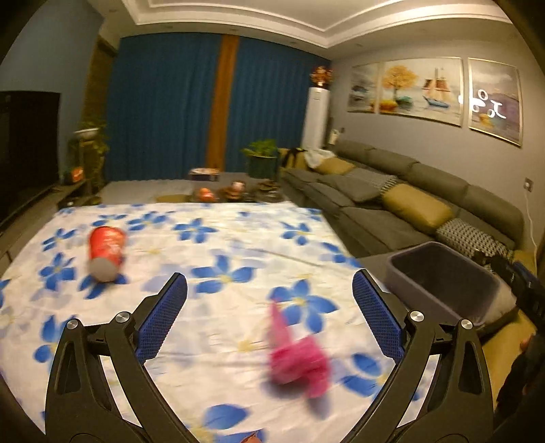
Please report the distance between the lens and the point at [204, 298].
around 0.9 ft
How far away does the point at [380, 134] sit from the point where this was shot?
around 7.3 ft
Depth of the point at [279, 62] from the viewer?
around 8.8 ft
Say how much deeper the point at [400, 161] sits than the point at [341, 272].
around 4.7 ft
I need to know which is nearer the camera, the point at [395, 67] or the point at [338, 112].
the point at [395, 67]
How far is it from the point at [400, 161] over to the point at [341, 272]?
around 6.6 ft
